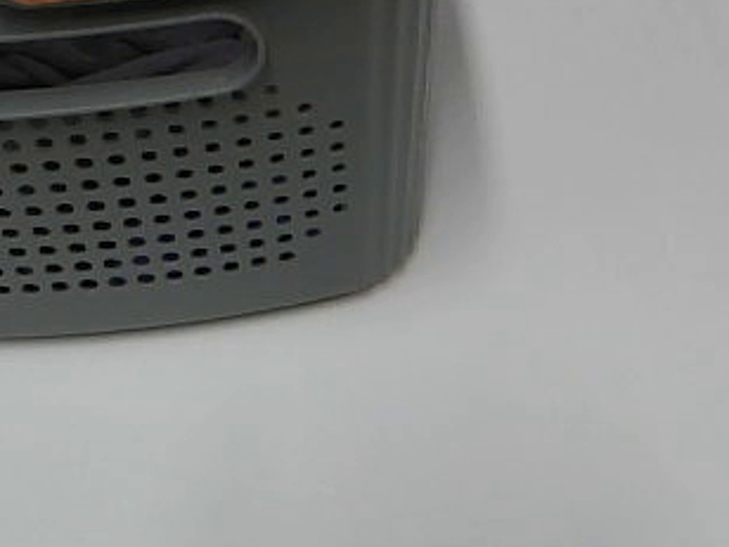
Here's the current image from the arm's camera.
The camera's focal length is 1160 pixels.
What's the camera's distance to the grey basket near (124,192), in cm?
~38.1 cm
